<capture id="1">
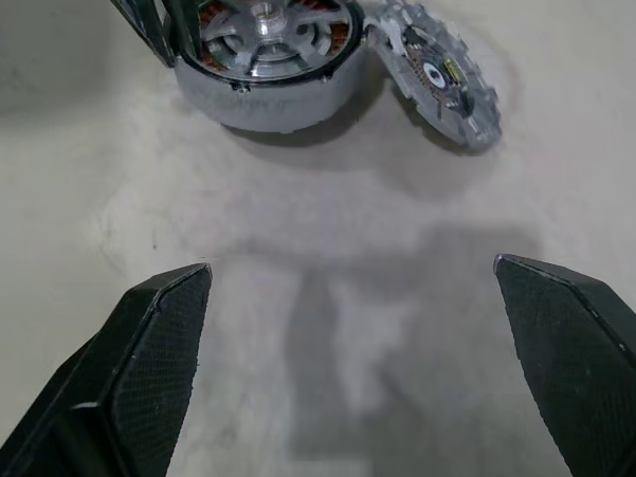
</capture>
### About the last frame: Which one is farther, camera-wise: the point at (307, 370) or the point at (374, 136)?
point at (374, 136)

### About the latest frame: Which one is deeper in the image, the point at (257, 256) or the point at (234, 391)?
point at (257, 256)

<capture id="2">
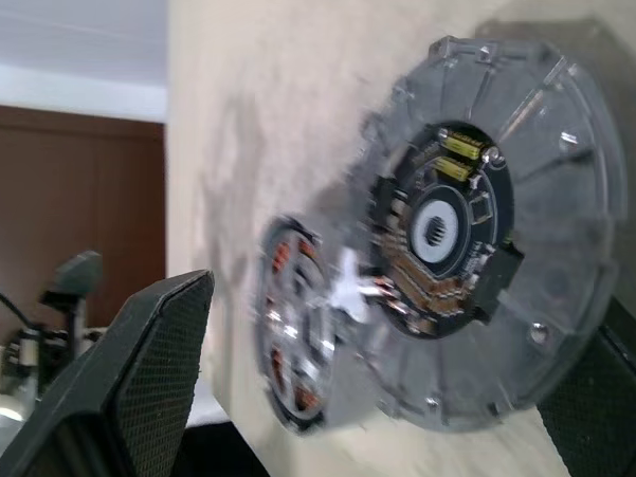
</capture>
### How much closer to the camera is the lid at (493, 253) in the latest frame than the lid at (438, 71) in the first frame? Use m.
0.126

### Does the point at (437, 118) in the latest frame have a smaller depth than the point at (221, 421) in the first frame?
yes

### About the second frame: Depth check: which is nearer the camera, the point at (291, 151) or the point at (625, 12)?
point at (625, 12)

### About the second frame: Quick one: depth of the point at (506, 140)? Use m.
0.079

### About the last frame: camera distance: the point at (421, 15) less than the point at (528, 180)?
no

